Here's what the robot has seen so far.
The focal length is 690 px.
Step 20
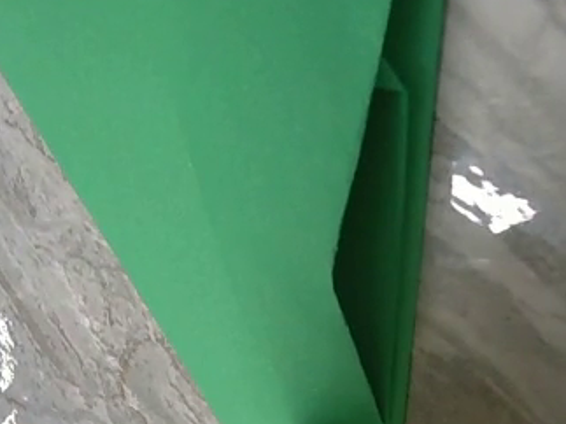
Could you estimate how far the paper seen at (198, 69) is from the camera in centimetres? It's roughly 8.2 cm from the lens.
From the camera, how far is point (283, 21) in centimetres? Somewhere near 7.1 cm.
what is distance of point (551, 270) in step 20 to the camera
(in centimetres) Around 6.3 cm.
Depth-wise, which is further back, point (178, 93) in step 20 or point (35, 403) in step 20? The farther one is point (35, 403) in step 20.
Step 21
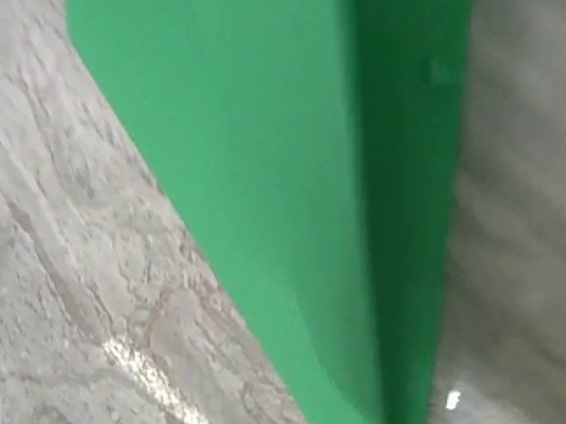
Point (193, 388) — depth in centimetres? 15.1 cm, roughly.
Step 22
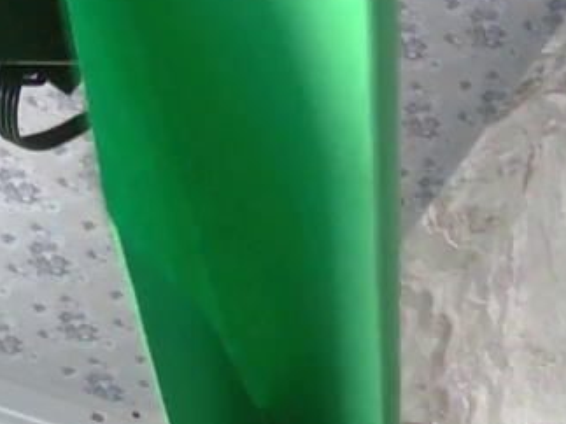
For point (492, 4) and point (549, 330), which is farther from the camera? Point (492, 4) is further away.
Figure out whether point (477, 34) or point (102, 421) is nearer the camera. Point (102, 421) is in front.
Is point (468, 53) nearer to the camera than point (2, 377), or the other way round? Point (2, 377) is the nearer one.
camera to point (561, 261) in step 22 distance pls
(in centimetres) I'd estimate 47.0 cm.
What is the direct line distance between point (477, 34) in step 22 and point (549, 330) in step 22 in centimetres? Approximately 38.2 cm.
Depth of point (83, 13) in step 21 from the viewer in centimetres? 15.0 cm, roughly.
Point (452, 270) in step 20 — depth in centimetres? I'd say 7.0 cm.
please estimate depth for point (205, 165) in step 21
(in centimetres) That's 13.2 cm.
